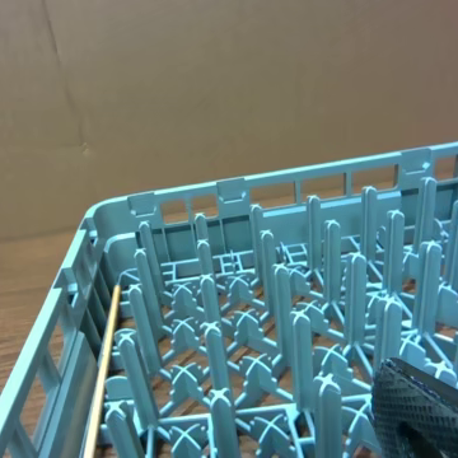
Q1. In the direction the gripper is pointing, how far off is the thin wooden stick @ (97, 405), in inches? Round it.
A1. 6 inches.

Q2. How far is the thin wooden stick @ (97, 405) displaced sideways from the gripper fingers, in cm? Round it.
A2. Left: 6 centimetres.

